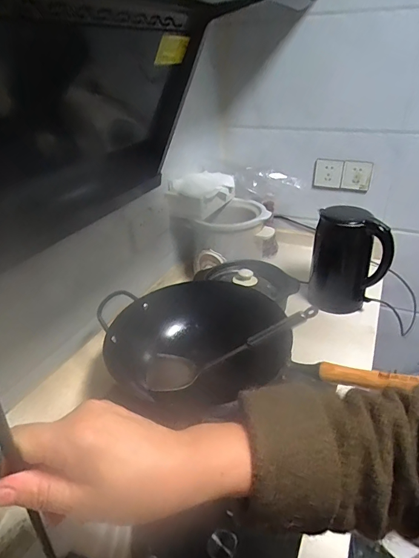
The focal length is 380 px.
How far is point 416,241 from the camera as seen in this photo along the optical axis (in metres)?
1.19

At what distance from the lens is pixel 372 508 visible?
265 mm

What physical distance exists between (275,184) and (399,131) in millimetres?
365

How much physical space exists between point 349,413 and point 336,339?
71.7cm

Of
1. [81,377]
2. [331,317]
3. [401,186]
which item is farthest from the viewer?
[401,186]

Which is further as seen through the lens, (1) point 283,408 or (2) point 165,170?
(2) point 165,170

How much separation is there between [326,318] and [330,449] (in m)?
0.79

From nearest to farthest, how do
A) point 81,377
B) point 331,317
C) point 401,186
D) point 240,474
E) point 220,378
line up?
1. point 240,474
2. point 220,378
3. point 81,377
4. point 331,317
5. point 401,186

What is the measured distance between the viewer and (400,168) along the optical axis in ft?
3.68

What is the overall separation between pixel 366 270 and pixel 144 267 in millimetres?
617

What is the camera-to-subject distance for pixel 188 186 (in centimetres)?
106.6

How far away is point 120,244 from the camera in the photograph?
91.9 cm

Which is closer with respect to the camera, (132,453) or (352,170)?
(132,453)

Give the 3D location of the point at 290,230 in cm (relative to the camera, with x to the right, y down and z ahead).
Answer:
(29.1, -17.4, 135.7)

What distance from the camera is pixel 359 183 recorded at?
1194mm

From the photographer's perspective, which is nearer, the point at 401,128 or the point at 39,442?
the point at 39,442

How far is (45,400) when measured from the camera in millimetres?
732

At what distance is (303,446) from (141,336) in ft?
1.78

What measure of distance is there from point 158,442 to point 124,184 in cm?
68.6

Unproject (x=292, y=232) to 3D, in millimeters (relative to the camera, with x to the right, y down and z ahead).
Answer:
(298, -168, 1362)

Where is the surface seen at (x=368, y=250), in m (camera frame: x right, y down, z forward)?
(0.412, -0.075, 0.984)

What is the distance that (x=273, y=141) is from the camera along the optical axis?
132.8 centimetres

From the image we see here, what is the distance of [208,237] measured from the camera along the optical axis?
3.359 ft
